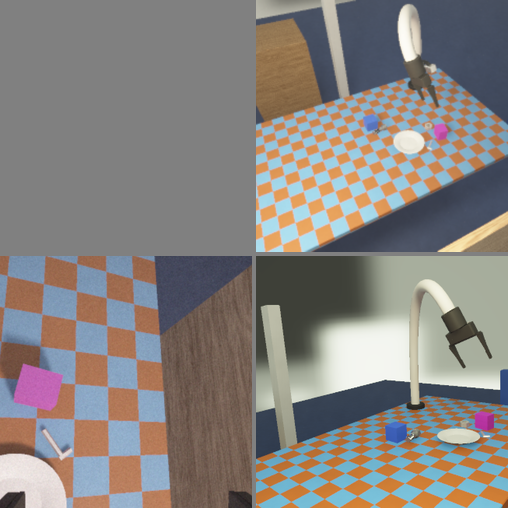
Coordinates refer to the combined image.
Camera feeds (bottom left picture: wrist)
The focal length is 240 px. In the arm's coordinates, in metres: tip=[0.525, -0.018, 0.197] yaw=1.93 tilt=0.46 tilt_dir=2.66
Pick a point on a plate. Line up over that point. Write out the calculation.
Plate: at (1, 481)
Going straight down, the gripper lands at: (50, 466)
Gap right in the image ≈ -0.060 m
Gap up in the image ≈ -0.017 m
Image right, in the arm's axes = (cos(yaw), sin(yaw)) = (cos(1.93), sin(1.93)) = (-0.352, 0.936)
Image up, in the arm's axes = (-sin(yaw), cos(yaw)) = (-0.936, -0.352)
Move = gap right · image right + gap up · image up = -0.060 · (-0.352, 0.936) + (-0.017) · (-0.936, -0.352) = (0.037, -0.050) m
Target = tip + move = (0.525, -0.018) + (0.037, -0.050) = (0.562, -0.068) m
Length of the move = √(0.037² + (-0.050)²) = 0.062 m
Lined up before the move (within 0.02 m)? 0.062 ≥ 0.02, so no
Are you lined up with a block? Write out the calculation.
Block: at (38, 387)
Going straight down, the gripper lands at: (50, 466)
Gap right in the image ≈ -0.026 m
Gap up in the image ≈ 0.099 m
Image right, in the arm's axes = (cos(yaw), sin(yaw)) = (cos(1.93), sin(1.93)) = (-0.352, 0.936)
Image up, in the arm's axes = (-sin(yaw), cos(yaw)) = (-0.936, -0.352)
Move = gap right · image right + gap up · image up = -0.026 · (-0.352, 0.936) + 0.099 · (-0.936, -0.352) = (-0.084, -0.059) m
Target = tip + move = (0.525, -0.018) + (-0.084, -0.059) = (0.441, -0.077) m
Length of the move = √((-0.084)² + (-0.059)²) = 0.103 m
Lined up (within 0.02 m)? 0.103 ≥ 0.02, so no
